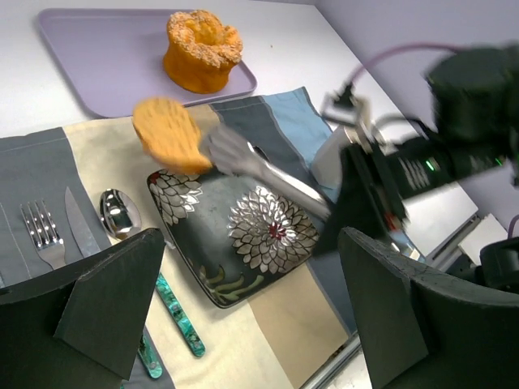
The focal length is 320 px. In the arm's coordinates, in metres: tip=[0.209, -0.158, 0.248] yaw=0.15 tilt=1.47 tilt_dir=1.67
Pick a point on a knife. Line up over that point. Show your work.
Knife: pixel (89, 247)
Going straight down, the gripper lands at: (166, 325)
Error right in the image ≈ -0.093 m
Error up in the image ≈ 0.074 m
Image right, in the arm's axes = (cos(yaw), sin(yaw)) = (cos(0.15), sin(0.15)) = (0.989, 0.149)
Image up, in the arm's axes = (-sin(yaw), cos(yaw)) = (-0.149, 0.989)
Move = error right * image right + error up * image up = -0.093 * (0.989, 0.149) + 0.074 * (-0.149, 0.989) = (-0.103, 0.059) m
Target = tip + move = (0.209, -0.158) + (-0.103, 0.059) = (0.106, -0.099) m
Distance to move = sqrt((-0.103)^2 + 0.059^2) = 0.119 m
Lined up already (within 0.02 m)? 0.119 >= 0.02, so no
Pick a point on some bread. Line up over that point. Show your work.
Bread: pixel (204, 50)
Going straight down, the gripper lands at: (166, 325)
Error right in the image ≈ -0.013 m, after correcting for the viewing angle (in raw pixels, the point is right of the landing spot)
Error up in the image ≈ 0.376 m
Image right, in the arm's axes = (cos(yaw), sin(yaw)) = (cos(0.15), sin(0.15)) = (0.989, 0.149)
Image up, in the arm's axes = (-sin(yaw), cos(yaw)) = (-0.149, 0.989)
Move = error right * image right + error up * image up = -0.013 * (0.989, 0.149) + 0.376 * (-0.149, 0.989) = (-0.069, 0.370) m
Target = tip + move = (0.209, -0.158) + (-0.069, 0.370) = (0.140, 0.212) m
Distance to move = sqrt((-0.069)^2 + 0.370^2) = 0.376 m
Lined up already (within 0.02 m)? 0.376 >= 0.02, so no
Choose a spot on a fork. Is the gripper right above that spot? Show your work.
Fork: pixel (49, 245)
Going straight down, the gripper lands at: (166, 325)
Error right in the image ≈ -0.130 m
Error up in the image ≈ 0.070 m
Image right, in the arm's axes = (cos(yaw), sin(yaw)) = (cos(0.15), sin(0.15)) = (0.989, 0.149)
Image up, in the arm's axes = (-sin(yaw), cos(yaw)) = (-0.149, 0.989)
Move = error right * image right + error up * image up = -0.130 * (0.989, 0.149) + 0.070 * (-0.149, 0.989) = (-0.139, 0.050) m
Target = tip + move = (0.209, -0.158) + (-0.139, 0.050) = (0.070, -0.108) m
Distance to move = sqrt((-0.139)^2 + 0.050^2) = 0.148 m
Lined up (within 0.02 m)? 0.148 >= 0.02, so no
